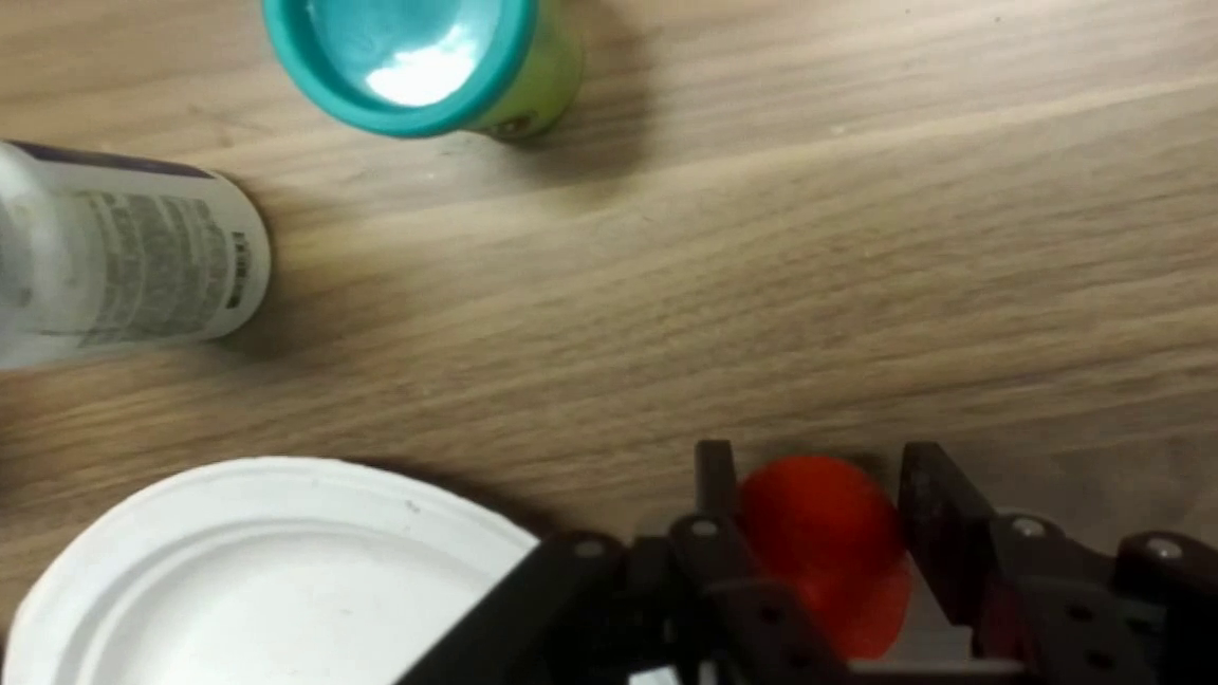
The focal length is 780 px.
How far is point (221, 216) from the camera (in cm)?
19.1
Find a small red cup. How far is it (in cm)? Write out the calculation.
Location: (826, 529)
Opposite edges: (765, 464), (903, 621)
Apparent size = sqrt((903 - 765)^2 + (621 - 464)^2) = 209 px
Physical size: about 4.3 cm
Depth = focal length * physical size / apparent size = 780 * 4.3 / 209 = 16.0 cm
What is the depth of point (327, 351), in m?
0.21
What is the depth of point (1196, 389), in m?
0.17
